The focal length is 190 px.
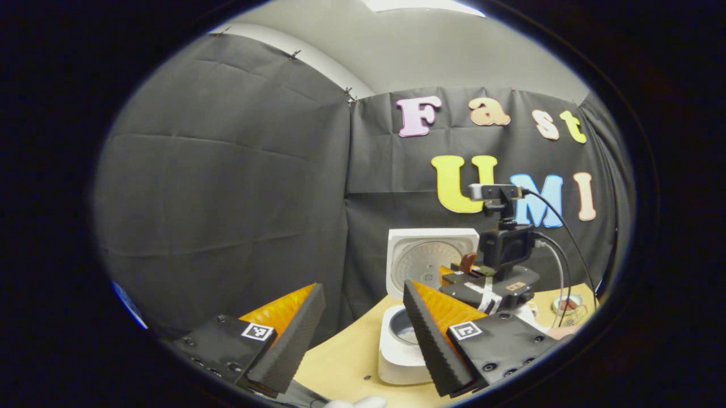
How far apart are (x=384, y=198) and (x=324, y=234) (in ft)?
1.345

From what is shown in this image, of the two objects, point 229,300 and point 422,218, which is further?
point 422,218

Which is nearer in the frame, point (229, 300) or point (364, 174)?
point (229, 300)

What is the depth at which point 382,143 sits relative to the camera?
1093mm

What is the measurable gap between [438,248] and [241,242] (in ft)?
2.211

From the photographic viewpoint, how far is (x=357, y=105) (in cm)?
122.7

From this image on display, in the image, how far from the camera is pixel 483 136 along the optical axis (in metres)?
0.804

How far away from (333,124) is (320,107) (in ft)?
0.519

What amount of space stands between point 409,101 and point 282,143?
897 mm

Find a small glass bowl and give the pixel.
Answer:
(567, 306)

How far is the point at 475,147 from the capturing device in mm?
827

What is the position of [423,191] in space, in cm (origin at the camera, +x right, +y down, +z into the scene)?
(31.9, -8.2, 94.9)

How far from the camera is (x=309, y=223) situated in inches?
34.33

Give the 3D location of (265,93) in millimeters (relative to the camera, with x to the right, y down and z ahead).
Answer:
(-476, -608, 609)

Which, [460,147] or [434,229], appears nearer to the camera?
[434,229]

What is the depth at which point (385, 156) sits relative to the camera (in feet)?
3.516

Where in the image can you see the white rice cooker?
(400, 352)

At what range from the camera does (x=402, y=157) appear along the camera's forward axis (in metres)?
1.024

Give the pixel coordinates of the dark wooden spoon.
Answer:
(468, 262)

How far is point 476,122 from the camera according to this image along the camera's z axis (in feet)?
2.714
